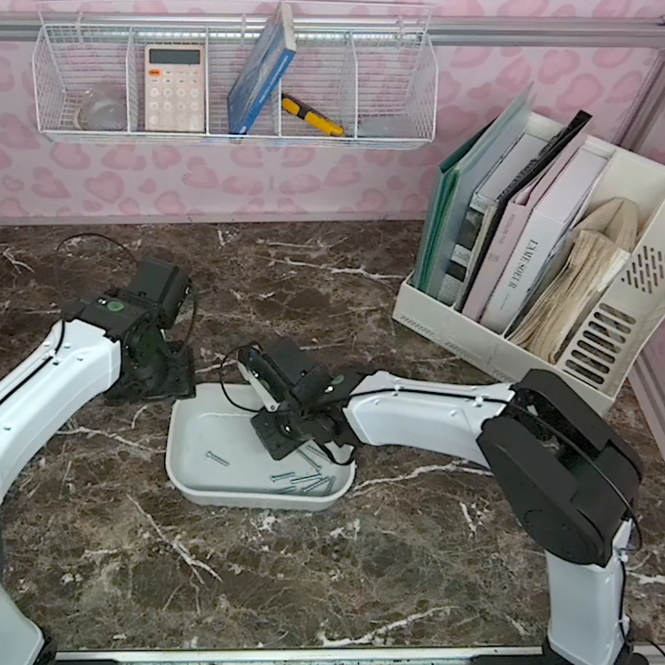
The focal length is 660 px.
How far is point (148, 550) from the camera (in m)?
0.854
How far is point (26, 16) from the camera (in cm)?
94.8
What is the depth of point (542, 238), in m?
0.890
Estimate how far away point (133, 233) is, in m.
1.215
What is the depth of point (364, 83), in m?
1.030
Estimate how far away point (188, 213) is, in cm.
126.8
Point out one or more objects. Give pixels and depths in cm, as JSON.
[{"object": "clear tape roll", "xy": [97, 114], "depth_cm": 95.6}, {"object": "white pink calculator", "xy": [174, 74], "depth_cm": 97.1}, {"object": "green folder", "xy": [458, 177], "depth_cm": 84.7}, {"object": "white file organizer rack", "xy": [625, 278], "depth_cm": 105.4}, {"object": "yellow utility knife", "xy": [291, 105], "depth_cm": 100.5}, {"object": "blue book", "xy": [277, 46], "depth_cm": 88.3}]
